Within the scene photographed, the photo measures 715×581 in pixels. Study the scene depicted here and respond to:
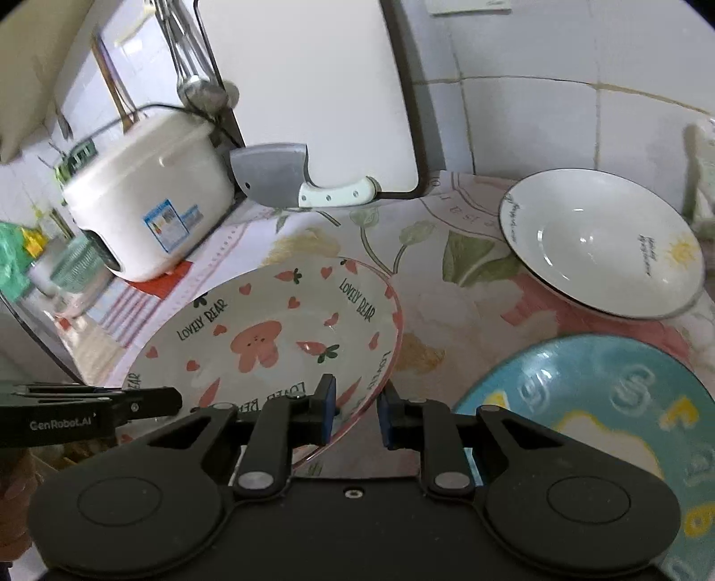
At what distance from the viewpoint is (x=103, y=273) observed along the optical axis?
52.1 centimetres

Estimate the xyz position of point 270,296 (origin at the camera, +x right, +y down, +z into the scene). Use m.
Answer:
(-0.059, -0.009, 0.236)

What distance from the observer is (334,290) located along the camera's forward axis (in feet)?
0.70

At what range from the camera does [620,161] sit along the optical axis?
0.809 ft

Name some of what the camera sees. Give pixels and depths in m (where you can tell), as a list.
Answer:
- sun (681, 252)
- blue plate (595, 429): 0.153 m

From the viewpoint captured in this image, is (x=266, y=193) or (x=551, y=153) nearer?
(x=551, y=153)

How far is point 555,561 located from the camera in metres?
0.03

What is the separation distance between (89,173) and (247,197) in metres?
0.28

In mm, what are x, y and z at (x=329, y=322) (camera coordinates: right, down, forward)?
(-14, 8, 207)

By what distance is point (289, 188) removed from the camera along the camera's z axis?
0.44 m

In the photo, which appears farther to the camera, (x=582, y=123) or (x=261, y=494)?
(x=582, y=123)

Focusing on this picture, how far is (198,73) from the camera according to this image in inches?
14.77

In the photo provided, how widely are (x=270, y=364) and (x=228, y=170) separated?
1.394 feet

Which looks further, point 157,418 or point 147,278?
point 147,278

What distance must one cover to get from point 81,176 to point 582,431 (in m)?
0.60

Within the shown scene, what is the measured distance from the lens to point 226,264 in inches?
15.91

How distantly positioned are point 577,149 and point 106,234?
1.978ft

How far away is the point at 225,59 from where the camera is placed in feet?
1.12
